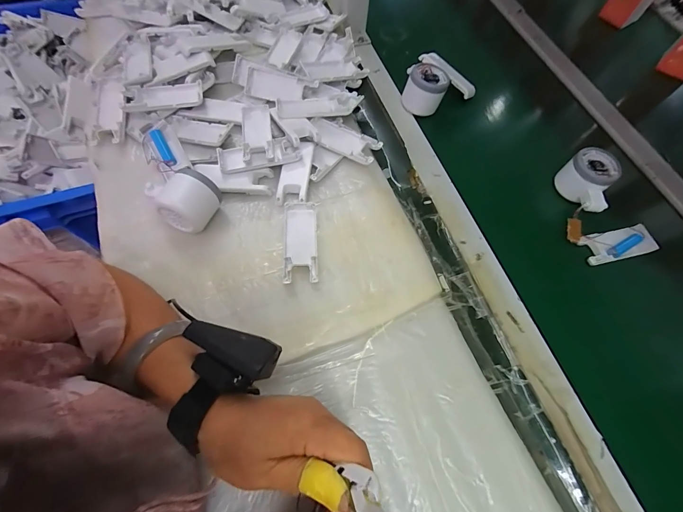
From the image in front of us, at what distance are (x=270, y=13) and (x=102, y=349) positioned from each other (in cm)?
56.1

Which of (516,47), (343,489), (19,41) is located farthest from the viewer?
(516,47)

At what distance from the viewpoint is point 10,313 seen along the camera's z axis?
18.7 centimetres

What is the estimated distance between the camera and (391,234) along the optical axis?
0.406 metres

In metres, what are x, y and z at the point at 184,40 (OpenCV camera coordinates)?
(-0.226, -0.311, 0.476)

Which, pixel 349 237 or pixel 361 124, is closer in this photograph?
pixel 349 237

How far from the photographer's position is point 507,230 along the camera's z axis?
31.92 inches

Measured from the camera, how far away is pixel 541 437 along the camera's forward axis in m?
0.326

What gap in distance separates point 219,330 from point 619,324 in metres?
0.864

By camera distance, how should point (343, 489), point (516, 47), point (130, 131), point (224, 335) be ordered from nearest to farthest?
point (343, 489), point (224, 335), point (130, 131), point (516, 47)

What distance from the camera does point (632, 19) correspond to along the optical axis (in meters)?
0.667

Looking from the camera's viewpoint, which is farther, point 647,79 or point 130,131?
point 647,79

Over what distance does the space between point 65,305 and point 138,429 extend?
10.4cm

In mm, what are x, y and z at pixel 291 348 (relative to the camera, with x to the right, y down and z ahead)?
(-52, 96, 342)

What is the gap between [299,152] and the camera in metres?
0.429

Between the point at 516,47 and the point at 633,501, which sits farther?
the point at 516,47

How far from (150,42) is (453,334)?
0.594 m

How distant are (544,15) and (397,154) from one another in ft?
2.932

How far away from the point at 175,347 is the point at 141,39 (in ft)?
1.637

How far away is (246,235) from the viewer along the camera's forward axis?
1.308 ft

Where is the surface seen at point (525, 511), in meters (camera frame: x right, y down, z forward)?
(0.164, 0.228, 0.295)

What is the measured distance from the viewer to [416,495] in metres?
0.300

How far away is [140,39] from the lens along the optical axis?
1.655ft
